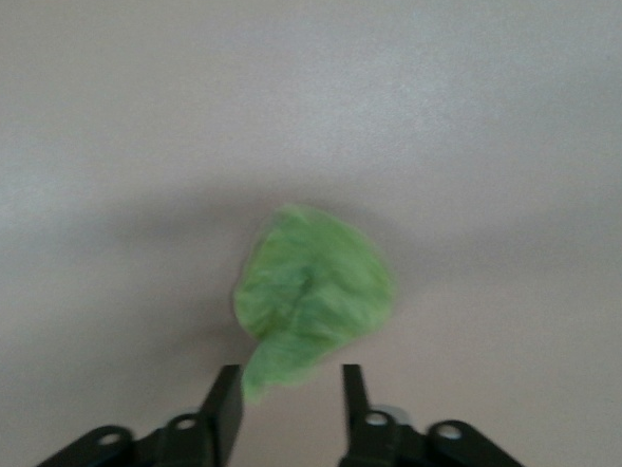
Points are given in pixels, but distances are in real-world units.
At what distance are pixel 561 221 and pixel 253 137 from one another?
0.681 feet

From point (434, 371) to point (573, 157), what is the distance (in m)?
0.169

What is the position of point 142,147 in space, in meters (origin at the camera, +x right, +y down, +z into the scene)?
(-0.103, -0.053, 0.251)

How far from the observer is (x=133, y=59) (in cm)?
24.2

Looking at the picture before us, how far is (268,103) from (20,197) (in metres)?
0.165

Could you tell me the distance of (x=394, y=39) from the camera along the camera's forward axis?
24.3 centimetres

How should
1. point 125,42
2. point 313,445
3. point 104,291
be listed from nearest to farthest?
point 125,42 < point 104,291 < point 313,445

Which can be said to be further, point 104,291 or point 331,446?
point 331,446

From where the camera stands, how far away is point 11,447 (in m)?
0.286

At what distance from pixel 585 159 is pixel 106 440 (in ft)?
0.967

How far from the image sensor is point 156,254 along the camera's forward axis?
0.865 ft

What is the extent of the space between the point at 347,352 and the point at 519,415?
137mm

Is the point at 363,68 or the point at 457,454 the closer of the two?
the point at 457,454

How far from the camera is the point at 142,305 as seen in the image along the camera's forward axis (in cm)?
27.0

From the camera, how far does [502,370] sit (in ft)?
0.935

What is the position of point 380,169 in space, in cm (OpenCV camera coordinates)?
(4.4, -4.0, 25.7)

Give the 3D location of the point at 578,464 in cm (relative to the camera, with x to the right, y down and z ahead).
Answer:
(20.1, 17.4, 30.1)

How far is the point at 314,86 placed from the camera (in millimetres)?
247

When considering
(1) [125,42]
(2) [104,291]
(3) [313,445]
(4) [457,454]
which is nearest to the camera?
(4) [457,454]

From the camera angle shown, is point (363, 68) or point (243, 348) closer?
point (363, 68)

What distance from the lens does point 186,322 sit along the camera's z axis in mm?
273

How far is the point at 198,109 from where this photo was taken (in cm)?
24.8

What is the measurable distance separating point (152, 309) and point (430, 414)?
0.207m
